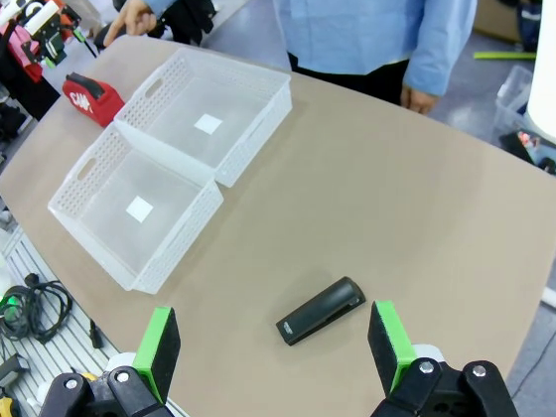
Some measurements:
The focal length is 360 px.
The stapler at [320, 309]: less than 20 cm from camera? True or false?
false
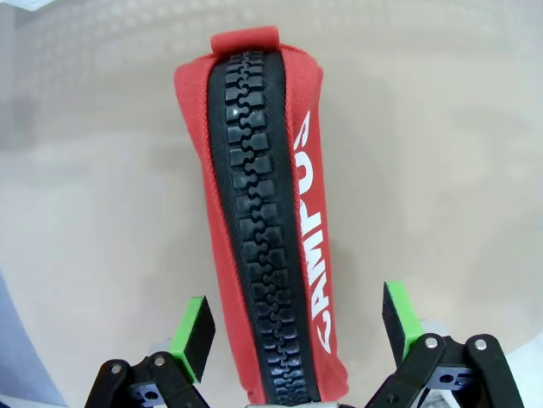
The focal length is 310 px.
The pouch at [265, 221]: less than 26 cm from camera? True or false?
true
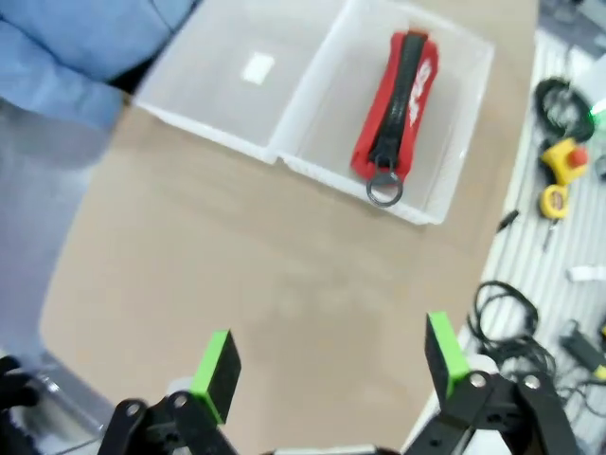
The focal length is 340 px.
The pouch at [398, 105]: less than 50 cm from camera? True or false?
true
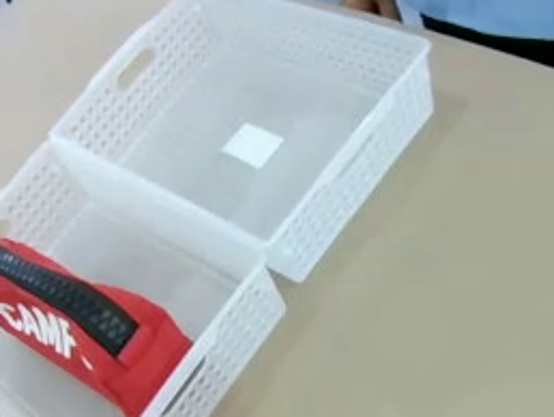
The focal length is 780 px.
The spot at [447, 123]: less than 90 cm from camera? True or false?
true
